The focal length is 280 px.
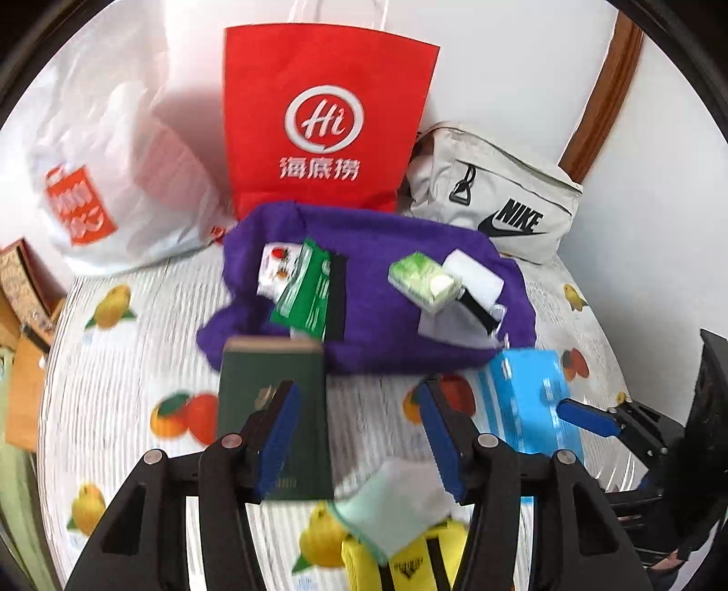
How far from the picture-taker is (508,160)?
0.332m

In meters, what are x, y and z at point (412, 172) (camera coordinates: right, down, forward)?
(0.079, -0.215, 0.376)

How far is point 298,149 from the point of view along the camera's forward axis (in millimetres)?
276

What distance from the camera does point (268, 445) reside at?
0.262ft

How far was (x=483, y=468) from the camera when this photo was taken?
0.069 meters

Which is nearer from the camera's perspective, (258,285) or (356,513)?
(356,513)

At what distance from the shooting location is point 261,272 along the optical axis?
29.6cm

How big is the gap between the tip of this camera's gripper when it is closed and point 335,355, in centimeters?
10.5

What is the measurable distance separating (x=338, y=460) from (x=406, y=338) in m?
0.144

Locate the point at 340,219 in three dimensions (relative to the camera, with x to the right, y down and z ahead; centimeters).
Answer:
(-2.5, -12.8, 35.6)

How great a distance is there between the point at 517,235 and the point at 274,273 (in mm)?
375

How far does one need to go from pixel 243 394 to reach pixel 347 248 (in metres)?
0.237

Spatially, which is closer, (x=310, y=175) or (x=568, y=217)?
(x=310, y=175)

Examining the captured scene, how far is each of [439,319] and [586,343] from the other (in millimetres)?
306

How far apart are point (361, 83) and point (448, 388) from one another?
1.102 ft

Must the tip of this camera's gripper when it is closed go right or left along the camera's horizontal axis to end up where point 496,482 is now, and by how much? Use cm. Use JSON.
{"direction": "right", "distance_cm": 3.7}

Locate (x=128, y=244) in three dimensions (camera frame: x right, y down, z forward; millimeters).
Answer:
(-253, -78, 222)

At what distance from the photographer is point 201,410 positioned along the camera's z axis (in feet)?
0.703

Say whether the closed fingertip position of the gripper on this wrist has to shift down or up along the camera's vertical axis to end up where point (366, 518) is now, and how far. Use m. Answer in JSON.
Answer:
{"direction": "down", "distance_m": 0.126}

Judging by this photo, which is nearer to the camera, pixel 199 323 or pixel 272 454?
pixel 272 454

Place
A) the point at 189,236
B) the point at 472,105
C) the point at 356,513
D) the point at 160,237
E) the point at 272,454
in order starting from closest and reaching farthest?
the point at 272,454 → the point at 356,513 → the point at 160,237 → the point at 189,236 → the point at 472,105

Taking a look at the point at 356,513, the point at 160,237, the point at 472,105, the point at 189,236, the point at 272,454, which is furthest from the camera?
the point at 472,105

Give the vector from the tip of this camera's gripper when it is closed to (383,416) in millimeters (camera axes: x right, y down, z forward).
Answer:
(23, 58, 117)

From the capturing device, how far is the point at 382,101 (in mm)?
238

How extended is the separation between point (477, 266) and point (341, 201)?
0.198 metres

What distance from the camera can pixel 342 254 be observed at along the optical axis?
1.121 ft

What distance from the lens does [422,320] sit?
307 mm
